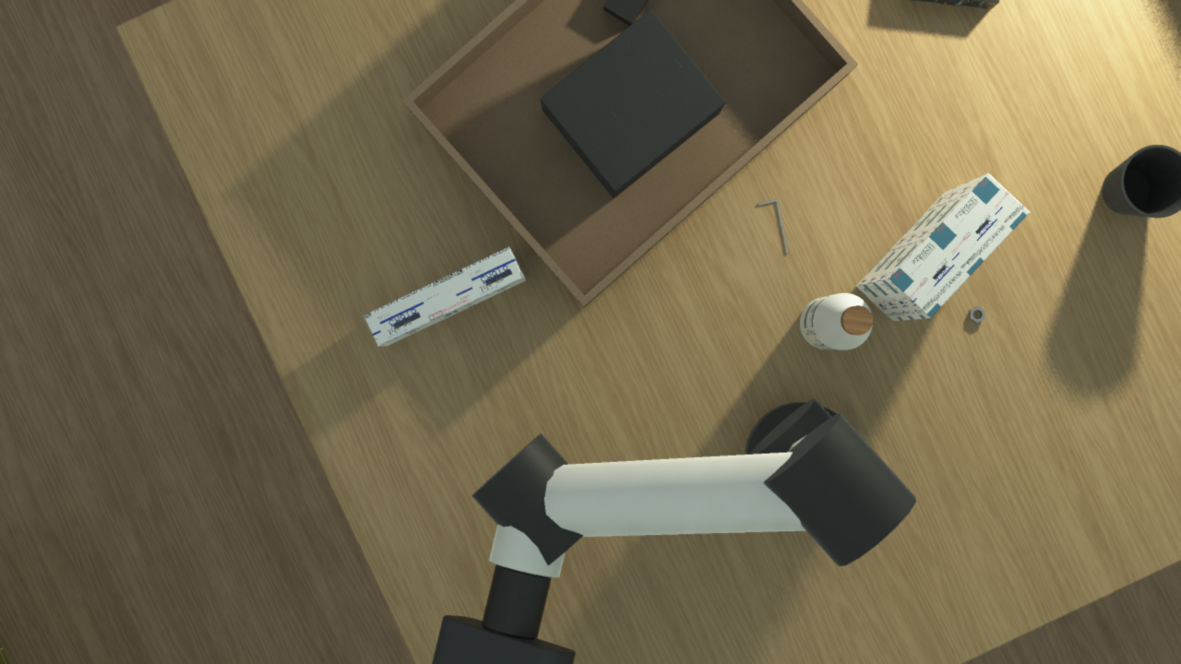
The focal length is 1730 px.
[request] What is the distance between the camera and the bottle at column 836, row 322? I need it in cm. A rough figure will do.
[reply] About 177 centimeters.
[request] Nearer to camera: the box at column 942, row 249, or pixel column 37, row 554?
[reply] The box at column 942, row 249.
[request] camera to pixel column 496, row 633 distance pls
I need it in cm. A rough figure will do.
[reply] About 174 centimeters.
[request] Which is the closer of the two, pixel column 188, row 556 or pixel column 388, row 129?
[reply] Pixel column 388, row 129.
[request] How much distance separates the camera from pixel column 777, row 256? I need it in cm. A rough figure will do.
[reply] About 196 centimeters.
